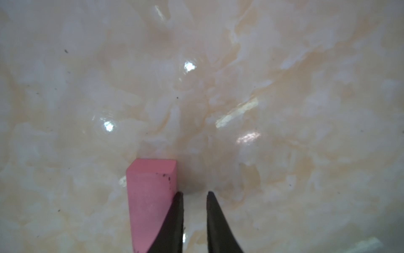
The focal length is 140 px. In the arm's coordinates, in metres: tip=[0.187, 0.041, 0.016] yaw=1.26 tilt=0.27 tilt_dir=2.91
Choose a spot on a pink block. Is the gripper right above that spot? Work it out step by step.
Pink block: pixel (151, 197)
Spot straight below the gripper: (199, 191)
Offset right in the image ~ -0.029 m
Offset up in the image ~ 0.009 m (as if seen from straight overhead; perspective puts the point's pixel below the landing spot)
Image right, in the arm's axes = (cos(yaw), sin(yaw)) = (cos(1.26), sin(1.26)) = (0.306, 0.952)
Image up, in the arm's axes = (-sin(yaw), cos(yaw)) = (-0.952, 0.306)
Move = offset right * image right + offset up * image up = -0.029 * (0.306, 0.952) + 0.009 * (-0.952, 0.306) = (-0.017, -0.025) m
Target = tip + move = (0.187, 0.041) + (-0.017, -0.025) = (0.170, 0.016) m
Length of the move = sqrt((-0.017)**2 + (-0.025)**2) = 0.030 m
Lined up (within 0.02 m)? 0.030 >= 0.02, so no
